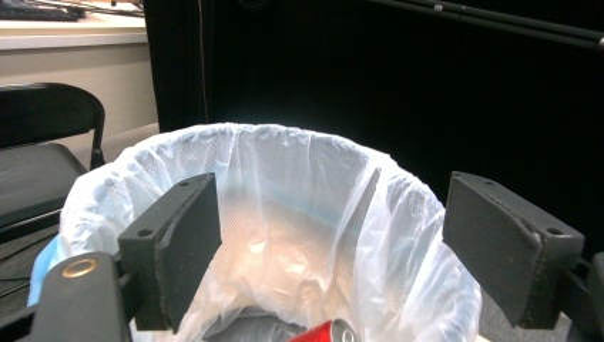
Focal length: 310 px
Which is farther out, pixel (x=492, y=272) or the liner bag at (x=285, y=207)?
=> The liner bag at (x=285, y=207).
Report the depth value at pixel (x=569, y=190).
=> About 1058 mm.
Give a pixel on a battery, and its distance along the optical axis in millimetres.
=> No battery visible.
